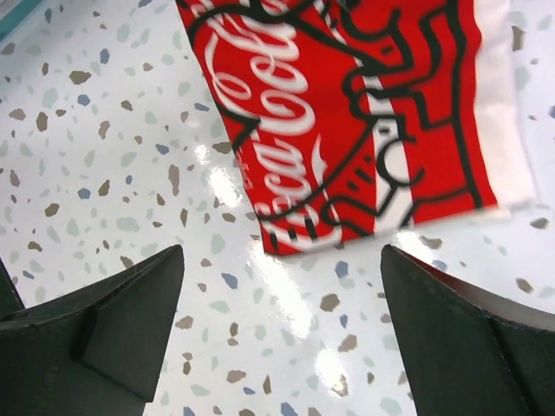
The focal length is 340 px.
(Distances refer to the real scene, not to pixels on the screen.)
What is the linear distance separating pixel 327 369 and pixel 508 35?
1.069ft

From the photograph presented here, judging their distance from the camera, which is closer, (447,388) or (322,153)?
(447,388)

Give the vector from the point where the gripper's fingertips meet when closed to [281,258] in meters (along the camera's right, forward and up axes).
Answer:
(-0.001, 0.171, -0.025)

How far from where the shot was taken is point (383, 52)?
0.245 m

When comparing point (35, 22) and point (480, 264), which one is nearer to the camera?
point (480, 264)

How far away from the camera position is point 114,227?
357 mm

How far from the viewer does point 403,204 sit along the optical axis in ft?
0.941

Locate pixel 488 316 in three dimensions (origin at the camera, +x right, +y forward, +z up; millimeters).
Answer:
(45, 74, -23)

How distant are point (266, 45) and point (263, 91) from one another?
0.031 metres

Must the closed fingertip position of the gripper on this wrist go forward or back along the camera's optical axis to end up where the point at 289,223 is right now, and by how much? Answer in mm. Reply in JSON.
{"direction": "forward", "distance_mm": 148}

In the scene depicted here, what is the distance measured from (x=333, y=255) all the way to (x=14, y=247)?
36.0cm

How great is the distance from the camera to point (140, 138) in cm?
34.8

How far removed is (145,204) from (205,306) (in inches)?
4.77

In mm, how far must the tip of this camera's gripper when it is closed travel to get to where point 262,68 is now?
155

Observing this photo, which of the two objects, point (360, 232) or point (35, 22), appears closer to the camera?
point (360, 232)

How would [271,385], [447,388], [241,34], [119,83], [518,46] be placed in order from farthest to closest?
[119,83], [271,385], [518,46], [241,34], [447,388]

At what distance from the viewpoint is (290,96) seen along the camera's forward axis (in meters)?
0.254

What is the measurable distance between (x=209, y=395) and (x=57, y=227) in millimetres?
244

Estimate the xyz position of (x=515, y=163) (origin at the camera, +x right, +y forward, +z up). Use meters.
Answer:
(0.190, 0.278, 0.041)

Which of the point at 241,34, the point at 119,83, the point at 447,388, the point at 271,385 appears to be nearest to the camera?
the point at 447,388

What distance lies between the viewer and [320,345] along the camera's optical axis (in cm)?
31.4

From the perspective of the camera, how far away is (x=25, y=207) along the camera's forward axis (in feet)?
1.247

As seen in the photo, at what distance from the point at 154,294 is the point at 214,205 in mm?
221

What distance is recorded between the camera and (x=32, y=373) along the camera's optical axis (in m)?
0.061

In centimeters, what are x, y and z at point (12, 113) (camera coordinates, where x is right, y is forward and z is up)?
(-30.8, 38.1, 11.3)

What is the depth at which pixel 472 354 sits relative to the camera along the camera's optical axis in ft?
0.256

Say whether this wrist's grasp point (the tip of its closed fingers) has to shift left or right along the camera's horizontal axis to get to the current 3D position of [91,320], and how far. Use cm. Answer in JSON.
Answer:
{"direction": "left", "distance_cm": 4.4}
